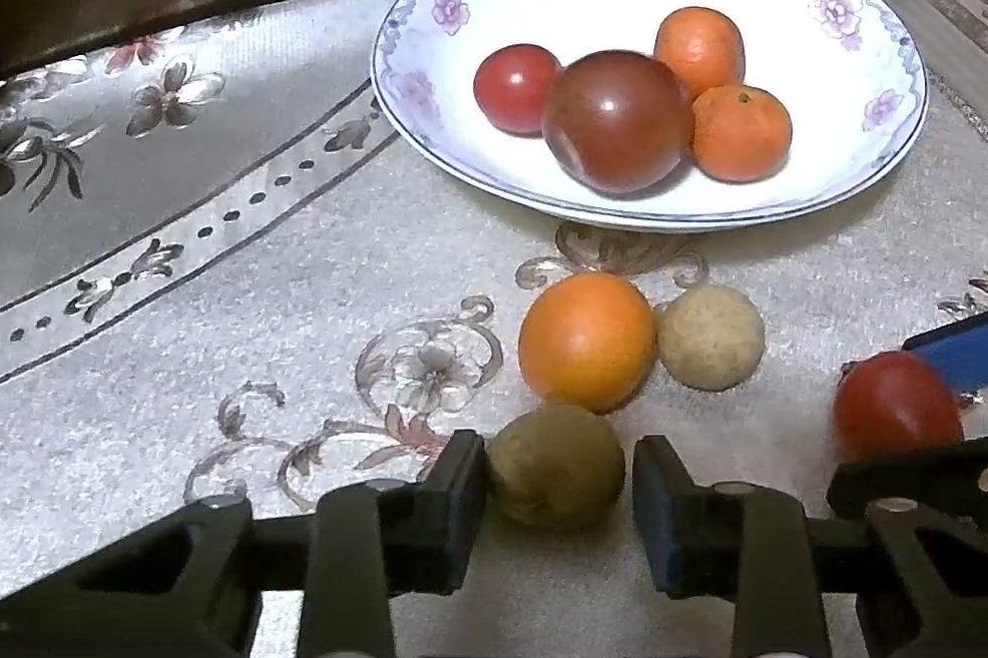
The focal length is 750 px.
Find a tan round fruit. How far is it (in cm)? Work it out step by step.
Pixel: (709, 335)
Edge pixels: (657, 337), (766, 337)
Size in pixels = 766 − 657 = 109 px
Physical size ≈ 2.6 cm
Distance = focal length × physical size ÷ size in pixels = 750 × 2.6 ÷ 109 = 17.9 cm
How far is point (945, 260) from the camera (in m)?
0.209
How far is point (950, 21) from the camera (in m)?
0.303
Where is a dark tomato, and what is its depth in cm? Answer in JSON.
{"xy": [614, 123], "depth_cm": 19.6}
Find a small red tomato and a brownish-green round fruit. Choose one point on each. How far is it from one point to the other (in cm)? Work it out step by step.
Small red tomato: at (514, 85), depth ≈ 22.2 cm
Brownish-green round fruit: at (555, 465), depth ≈ 14.6 cm
Difference in the image plane ≈ 9.7 cm
Depth difference = 22.2 − 14.6 = 7.6 cm
Total distance = √(difference in the image plane² + depth difference²) = √(9.7² + 7.6²) = 12.3 cm
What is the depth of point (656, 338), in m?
0.184
